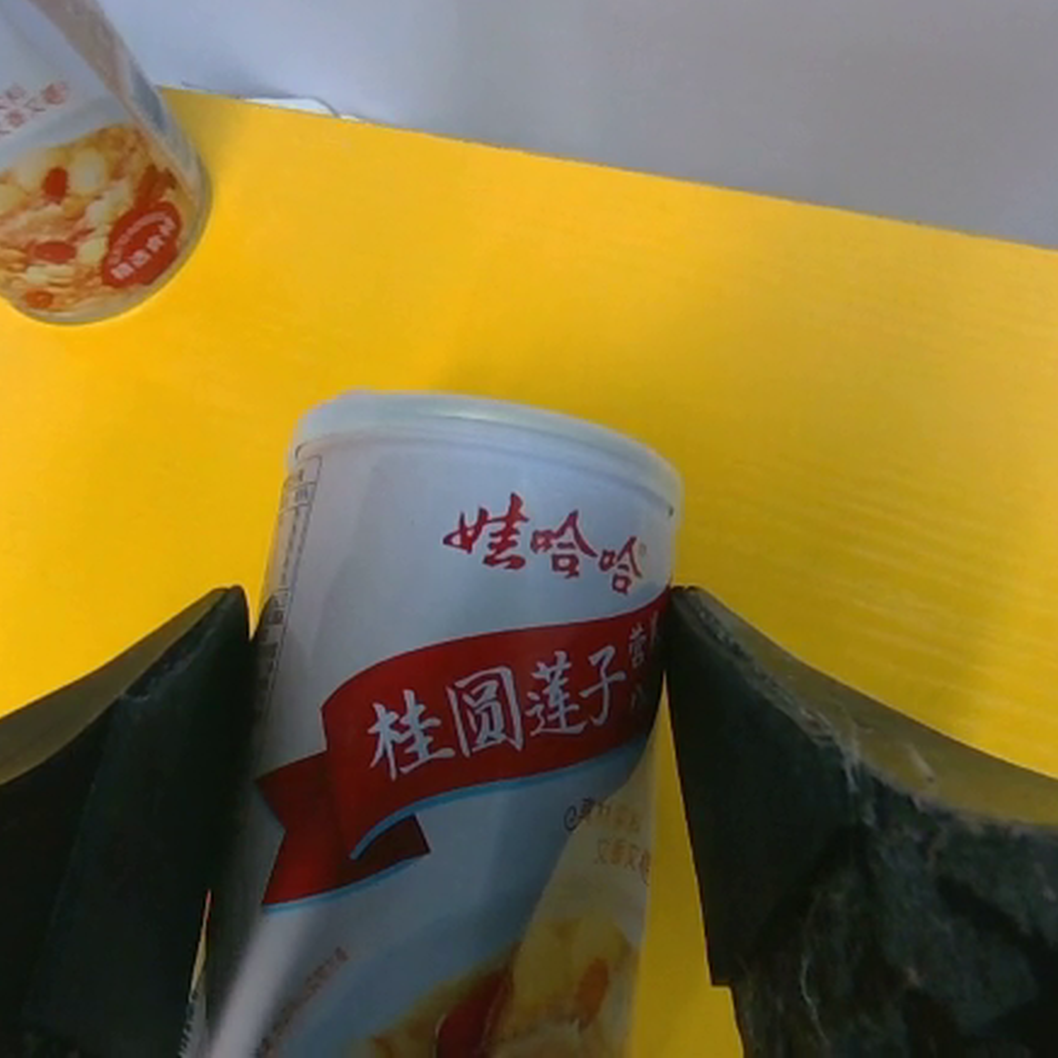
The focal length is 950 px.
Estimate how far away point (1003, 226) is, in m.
0.487
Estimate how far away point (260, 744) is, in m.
0.124
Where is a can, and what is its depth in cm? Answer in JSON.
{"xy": [434, 889], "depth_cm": 11.1}
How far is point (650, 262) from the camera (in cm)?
21.6
